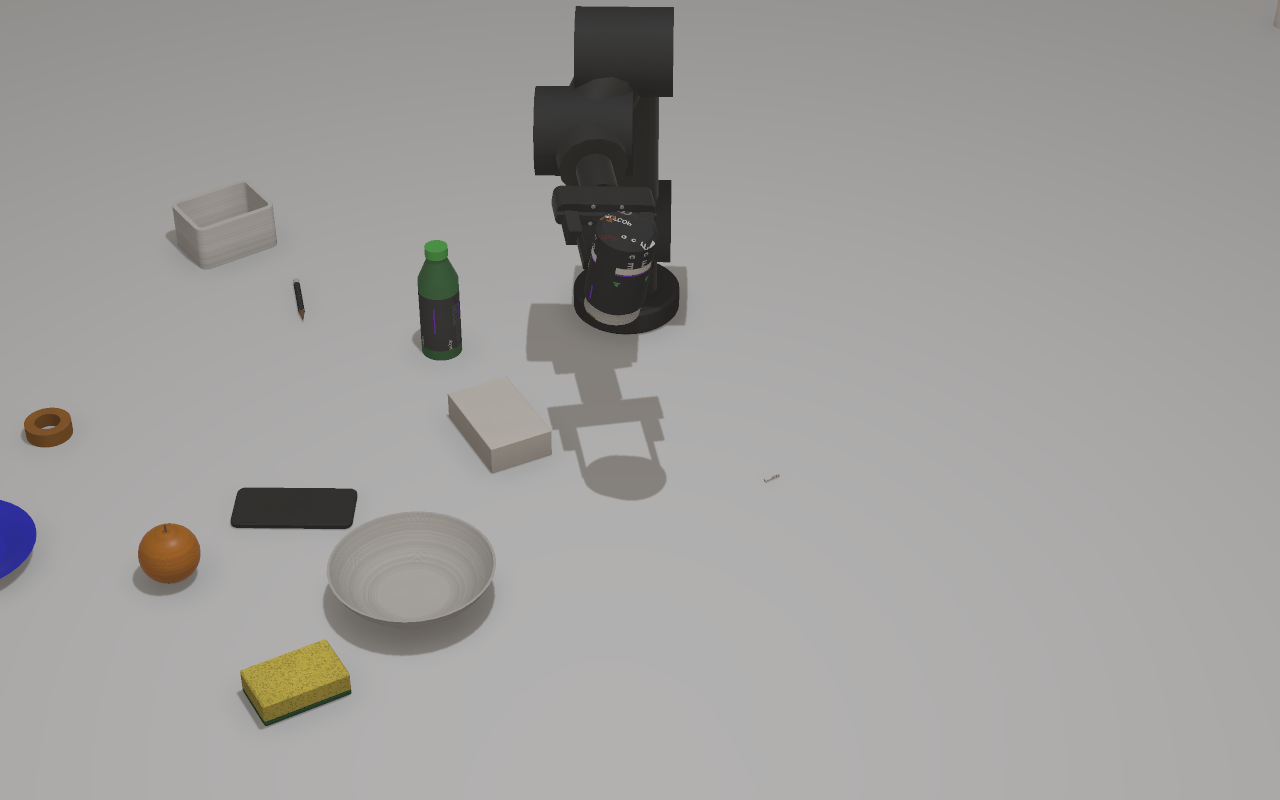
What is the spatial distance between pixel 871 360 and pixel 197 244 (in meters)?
0.944

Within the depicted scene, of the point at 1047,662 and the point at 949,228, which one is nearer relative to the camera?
the point at 1047,662

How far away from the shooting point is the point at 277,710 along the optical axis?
2385mm

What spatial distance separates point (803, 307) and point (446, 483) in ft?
1.966

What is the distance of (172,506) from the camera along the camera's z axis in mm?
2688

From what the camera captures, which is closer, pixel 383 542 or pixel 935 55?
pixel 383 542

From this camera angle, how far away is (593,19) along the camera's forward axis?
2.654m

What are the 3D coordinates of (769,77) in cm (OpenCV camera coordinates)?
(20.7, -51.5, 355.8)

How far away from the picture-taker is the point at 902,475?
274.0cm

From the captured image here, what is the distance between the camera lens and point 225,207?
3175 mm

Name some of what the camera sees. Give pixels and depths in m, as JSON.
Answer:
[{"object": "bowl", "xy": [411, 569], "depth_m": 2.590}, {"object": "bottle", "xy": [439, 304], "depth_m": 2.879}]

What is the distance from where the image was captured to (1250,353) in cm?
295.1

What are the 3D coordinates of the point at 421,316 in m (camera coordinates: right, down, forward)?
(-0.285, -0.109, 2.905)

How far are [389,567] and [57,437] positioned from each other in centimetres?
49.6

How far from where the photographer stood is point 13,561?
2.585 metres

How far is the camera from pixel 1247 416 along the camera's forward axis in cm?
283.9

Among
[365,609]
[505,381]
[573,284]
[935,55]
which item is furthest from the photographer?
[935,55]

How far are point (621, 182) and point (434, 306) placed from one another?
0.959 ft
